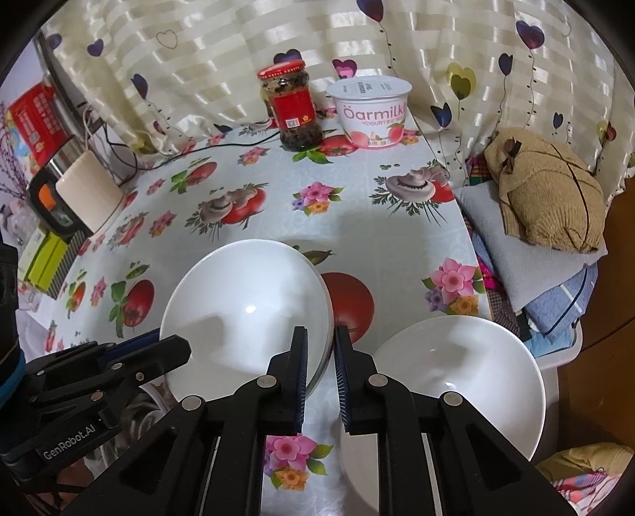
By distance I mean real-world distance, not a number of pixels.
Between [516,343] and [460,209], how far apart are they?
449mm

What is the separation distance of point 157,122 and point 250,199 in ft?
1.359

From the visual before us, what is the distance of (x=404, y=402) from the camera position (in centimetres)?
6.5

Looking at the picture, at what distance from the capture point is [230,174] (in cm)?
34.4

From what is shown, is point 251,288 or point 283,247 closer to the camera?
point 283,247

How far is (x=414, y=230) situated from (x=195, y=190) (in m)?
0.331

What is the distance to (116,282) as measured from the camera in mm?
281

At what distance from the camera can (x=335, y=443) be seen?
0.449ft

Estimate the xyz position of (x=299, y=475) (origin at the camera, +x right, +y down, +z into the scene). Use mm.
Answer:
(-13, 146, 127)

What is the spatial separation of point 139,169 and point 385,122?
0.641 metres

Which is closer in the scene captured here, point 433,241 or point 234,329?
point 234,329

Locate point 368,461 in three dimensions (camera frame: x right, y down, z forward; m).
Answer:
(0.024, 0.089, 0.086)

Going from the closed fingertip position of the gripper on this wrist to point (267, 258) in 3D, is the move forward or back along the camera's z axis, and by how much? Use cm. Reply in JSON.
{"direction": "forward", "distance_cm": 2.3}

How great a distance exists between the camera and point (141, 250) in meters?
0.302

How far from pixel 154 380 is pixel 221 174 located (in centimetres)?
31.3

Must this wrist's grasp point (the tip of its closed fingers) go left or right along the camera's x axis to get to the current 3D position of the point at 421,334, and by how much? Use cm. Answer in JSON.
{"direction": "right", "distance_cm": 5.1}

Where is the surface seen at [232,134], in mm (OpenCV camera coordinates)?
(-178, -286, 438)

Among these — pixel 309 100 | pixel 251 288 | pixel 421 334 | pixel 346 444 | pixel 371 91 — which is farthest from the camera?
pixel 309 100

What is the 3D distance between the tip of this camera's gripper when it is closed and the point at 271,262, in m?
0.056

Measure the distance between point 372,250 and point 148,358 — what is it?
0.191 meters

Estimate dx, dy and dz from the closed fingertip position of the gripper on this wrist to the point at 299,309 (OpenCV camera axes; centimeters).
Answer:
(-1.2, -1.1, 2.5)

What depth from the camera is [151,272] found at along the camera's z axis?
269 millimetres

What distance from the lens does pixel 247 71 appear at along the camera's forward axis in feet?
1.064

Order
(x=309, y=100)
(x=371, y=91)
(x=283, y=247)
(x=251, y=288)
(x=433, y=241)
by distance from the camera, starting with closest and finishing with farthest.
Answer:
(x=283, y=247) → (x=251, y=288) → (x=433, y=241) → (x=371, y=91) → (x=309, y=100)

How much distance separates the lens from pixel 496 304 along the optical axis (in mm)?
384

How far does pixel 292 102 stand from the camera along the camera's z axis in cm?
26.3

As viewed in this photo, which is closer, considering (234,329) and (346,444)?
(346,444)
